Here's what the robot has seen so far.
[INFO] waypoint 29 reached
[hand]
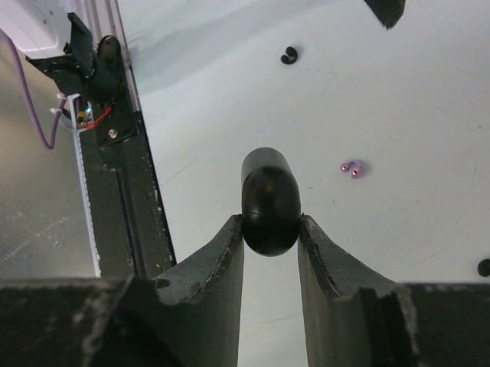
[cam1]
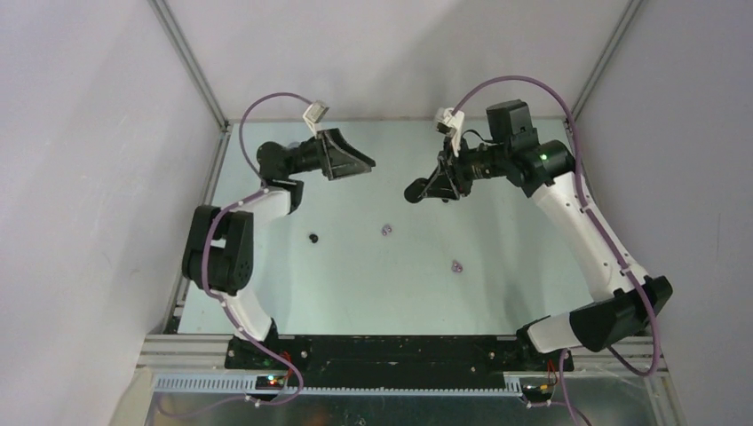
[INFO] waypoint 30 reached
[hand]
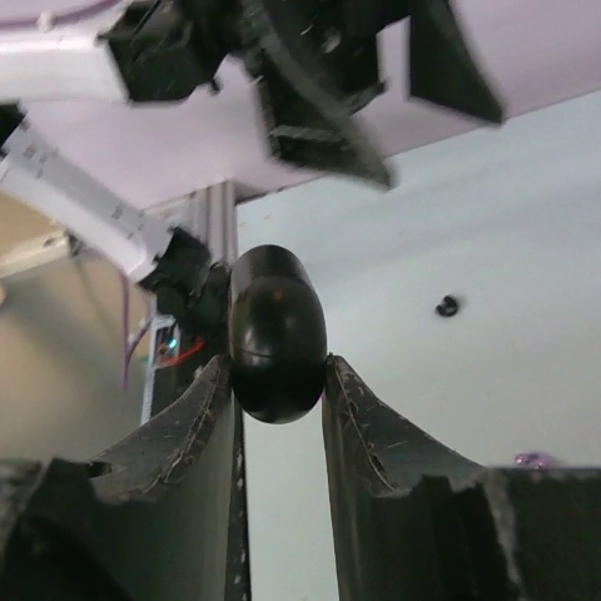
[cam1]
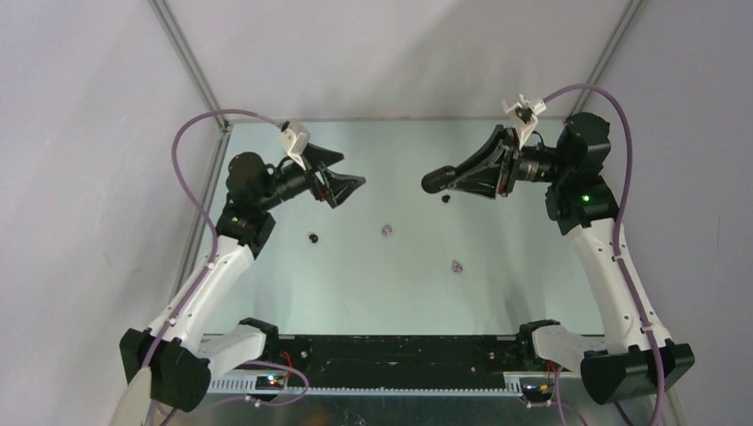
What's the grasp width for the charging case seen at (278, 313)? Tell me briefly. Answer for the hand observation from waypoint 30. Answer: That'd be about 2.4 cm.
